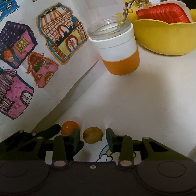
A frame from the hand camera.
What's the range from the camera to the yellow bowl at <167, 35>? 14.9 centimeters
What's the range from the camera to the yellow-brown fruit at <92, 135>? 15.6 centimeters
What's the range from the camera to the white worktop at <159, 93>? 17.1 centimeters
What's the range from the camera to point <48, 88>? 17.9 centimeters
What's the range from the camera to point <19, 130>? 16.9 centimeters
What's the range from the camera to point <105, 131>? 17.3 centimeters
